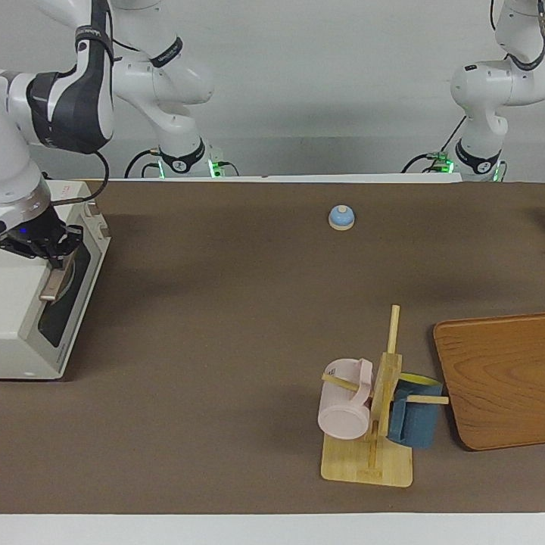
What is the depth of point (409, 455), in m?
0.834
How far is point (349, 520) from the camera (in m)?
0.776
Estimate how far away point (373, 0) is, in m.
1.469
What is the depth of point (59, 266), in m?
0.835
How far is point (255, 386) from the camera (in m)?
0.914
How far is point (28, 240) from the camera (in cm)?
70.8
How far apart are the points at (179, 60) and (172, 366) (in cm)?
67.9
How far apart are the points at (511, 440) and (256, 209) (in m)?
0.771
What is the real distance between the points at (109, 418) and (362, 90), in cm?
138.5
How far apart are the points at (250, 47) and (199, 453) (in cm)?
131.0
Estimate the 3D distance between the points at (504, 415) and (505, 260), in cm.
38.2
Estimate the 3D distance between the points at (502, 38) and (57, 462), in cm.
123.4
